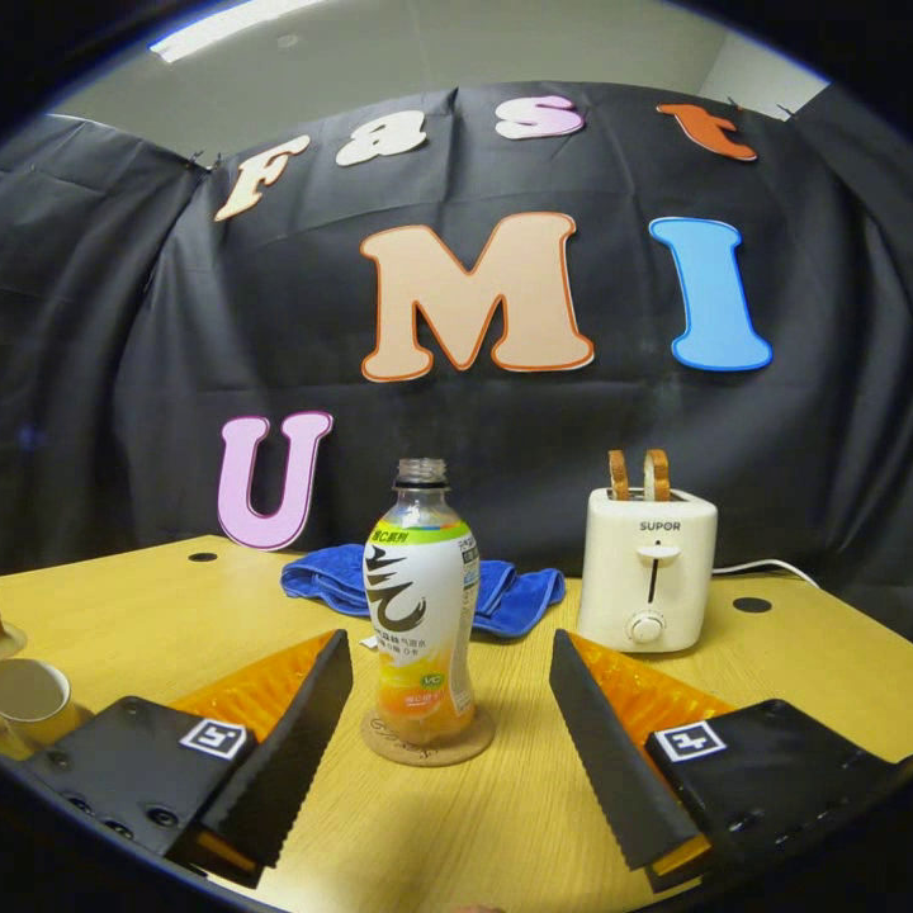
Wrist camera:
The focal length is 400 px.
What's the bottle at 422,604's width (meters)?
It measures about 0.057 m.
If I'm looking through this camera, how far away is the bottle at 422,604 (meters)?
0.193 m or so.
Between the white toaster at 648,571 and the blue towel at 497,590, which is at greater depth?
The farther one is the blue towel.
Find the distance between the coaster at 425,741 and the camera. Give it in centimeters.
That's 20.4 cm.
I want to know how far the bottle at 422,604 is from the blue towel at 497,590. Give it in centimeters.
That's roughly 30.5 cm.
